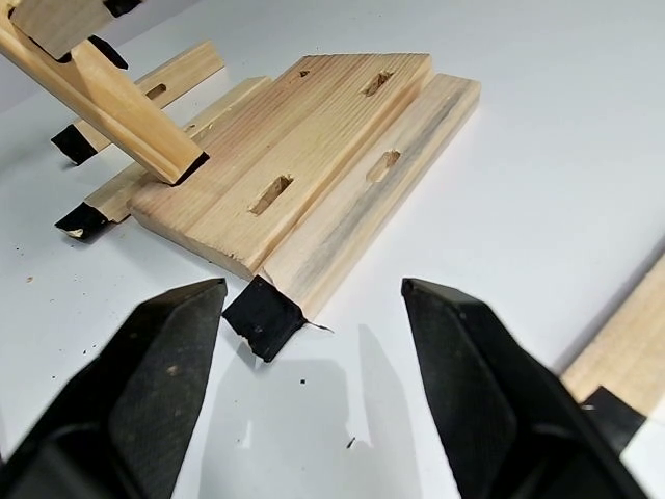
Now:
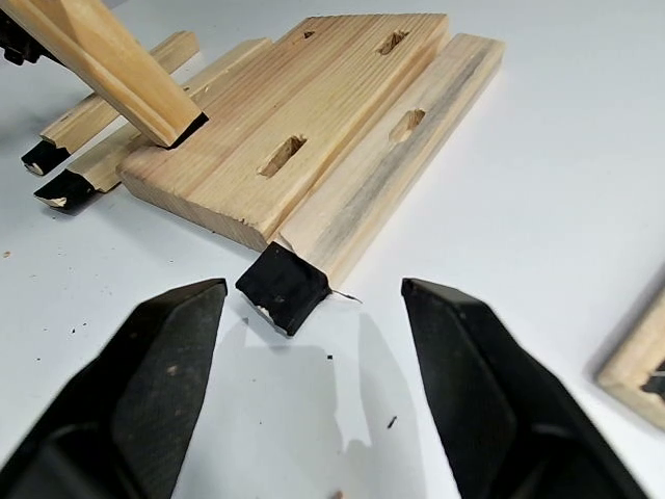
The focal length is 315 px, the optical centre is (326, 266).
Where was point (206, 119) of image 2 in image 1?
[207, 157]
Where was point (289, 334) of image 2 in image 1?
[266, 361]
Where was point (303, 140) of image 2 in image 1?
[291, 180]
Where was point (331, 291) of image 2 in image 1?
[306, 321]
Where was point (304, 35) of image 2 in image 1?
[300, 74]
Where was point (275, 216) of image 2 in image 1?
[261, 252]
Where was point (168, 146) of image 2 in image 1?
[173, 183]
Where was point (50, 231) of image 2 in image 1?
[68, 258]
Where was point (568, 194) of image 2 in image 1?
[528, 232]
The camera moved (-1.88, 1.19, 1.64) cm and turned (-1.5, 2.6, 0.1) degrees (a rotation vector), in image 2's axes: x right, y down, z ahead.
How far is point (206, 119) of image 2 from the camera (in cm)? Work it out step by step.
In image 1: (207, 157)
Lens distortion: small
Without the rotation = (207, 157) rotated by (1.5, -2.6, -0.1) degrees = (189, 146)
Disparity in y = 146 - 119 = 27 px
Pixels from centre = 146 - 266 = -120 px
Depth = (focal length × move down - pixels from centre × move ahead) / disparity = (315 × 1.19 - (-120) × 1.64) / 27 = (374.85 - (-196.8)) / 27 = 571.65 / 27 = 21.2 cm
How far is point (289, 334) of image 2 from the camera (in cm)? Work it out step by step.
In image 1: (266, 361)
Lens distortion: small
Without the rotation = (266, 361) rotated by (1.5, -2.6, -0.1) degrees = (252, 353)
Disparity in x = 252 - 289 = -37 px
Pixels from centre = 252 - 326 = -74 px
Depth = (focal length × move right - pixels from centre × move ahead) / disparity = (315 × (-1.88) - (-74) × 1.64) / (-37) = (-592.2 - (-121.36)) / (-37) = -470.84 / (-37) = 12.7 cm
